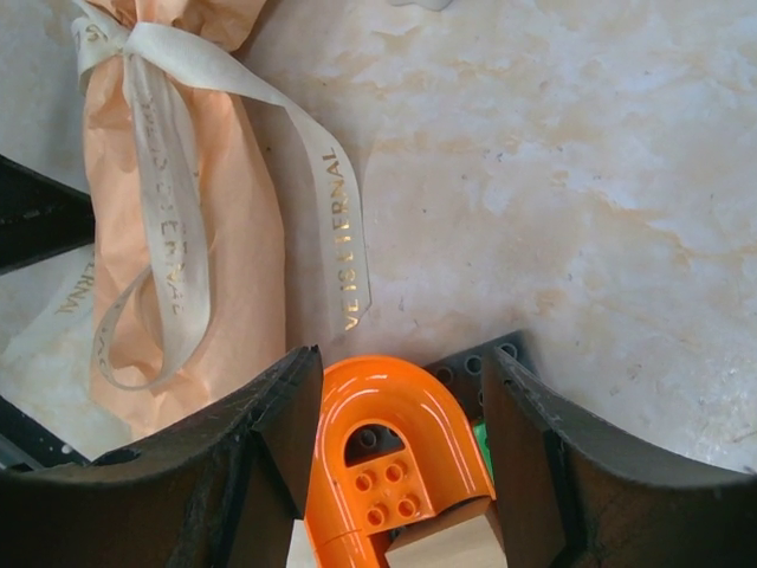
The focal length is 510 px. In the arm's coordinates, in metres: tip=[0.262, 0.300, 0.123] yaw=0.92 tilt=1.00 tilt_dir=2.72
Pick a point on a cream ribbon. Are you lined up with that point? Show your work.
Cream ribbon: at (161, 52)
Going straight down, the gripper lands at: (468, 349)
Error right in the image ≈ -0.119 m
Error up in the image ≈ 0.128 m
Image right, in the arm's axes = (cos(yaw), sin(yaw)) = (cos(0.92), sin(0.92)) = (0.606, 0.796)
Image up, in the arm's axes = (-sin(yaw), cos(yaw)) = (-0.796, 0.606)
Move = error right × image right + error up × image up = -0.119 × (0.606, 0.796) + 0.128 × (-0.796, 0.606) = (-0.174, -0.017) m
Target = tip + move = (0.262, 0.300) + (-0.174, -0.017) = (0.088, 0.283) m
Length of the move = √((-0.174)² + (-0.017)²) = 0.175 m
Lined up (within 0.02 m)? 0.175 ≥ 0.02, so no
